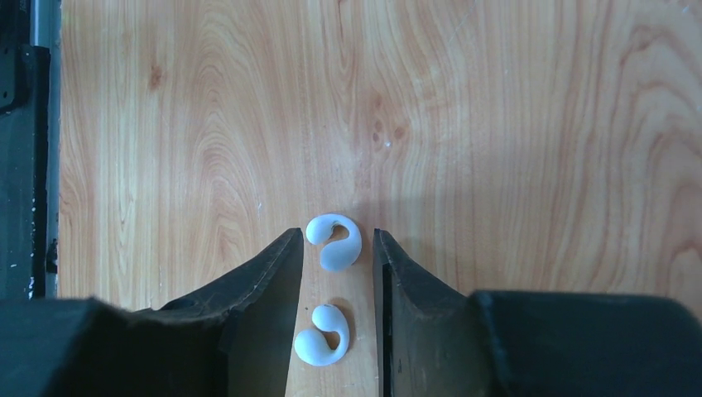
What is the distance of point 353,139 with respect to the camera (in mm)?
171

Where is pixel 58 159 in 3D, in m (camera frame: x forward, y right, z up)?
(0.292, -0.240, 0.031)

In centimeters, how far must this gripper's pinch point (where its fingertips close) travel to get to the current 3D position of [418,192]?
4.3

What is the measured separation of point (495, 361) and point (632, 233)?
12.7 centimetres

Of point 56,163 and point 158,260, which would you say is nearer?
point 158,260

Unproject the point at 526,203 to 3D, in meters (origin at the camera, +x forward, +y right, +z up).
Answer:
(0.137, 0.070, -0.003)

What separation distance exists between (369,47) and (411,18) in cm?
2.3

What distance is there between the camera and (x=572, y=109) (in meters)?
0.133

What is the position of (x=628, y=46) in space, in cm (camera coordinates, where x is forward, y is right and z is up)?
(12.6, 10.1, 5.4)

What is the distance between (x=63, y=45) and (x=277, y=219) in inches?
10.26

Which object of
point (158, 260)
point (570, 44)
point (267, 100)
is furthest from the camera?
point (158, 260)

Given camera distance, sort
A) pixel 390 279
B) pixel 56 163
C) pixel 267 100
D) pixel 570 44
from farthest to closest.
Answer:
pixel 56 163, pixel 267 100, pixel 570 44, pixel 390 279

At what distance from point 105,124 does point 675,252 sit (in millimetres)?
328

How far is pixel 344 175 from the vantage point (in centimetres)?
17.2

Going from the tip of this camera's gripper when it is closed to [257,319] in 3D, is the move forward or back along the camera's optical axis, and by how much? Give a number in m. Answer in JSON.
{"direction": "back", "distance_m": 0.068}

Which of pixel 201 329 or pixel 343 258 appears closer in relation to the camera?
pixel 201 329

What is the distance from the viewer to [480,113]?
147 millimetres

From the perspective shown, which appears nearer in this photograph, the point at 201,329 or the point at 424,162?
the point at 201,329

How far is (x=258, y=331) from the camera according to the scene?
8.2 cm

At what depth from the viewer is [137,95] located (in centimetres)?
24.5

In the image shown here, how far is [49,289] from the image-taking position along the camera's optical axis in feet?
0.951

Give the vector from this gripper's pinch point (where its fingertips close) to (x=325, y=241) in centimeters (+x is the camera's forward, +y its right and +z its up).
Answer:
(2.4, -0.5, -0.4)

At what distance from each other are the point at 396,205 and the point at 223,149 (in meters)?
0.110

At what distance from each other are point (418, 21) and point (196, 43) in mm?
142

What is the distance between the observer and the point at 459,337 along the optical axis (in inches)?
1.49

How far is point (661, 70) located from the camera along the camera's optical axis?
122 mm

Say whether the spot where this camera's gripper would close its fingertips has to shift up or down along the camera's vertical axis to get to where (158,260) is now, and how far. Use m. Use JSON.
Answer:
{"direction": "down", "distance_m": 0.023}
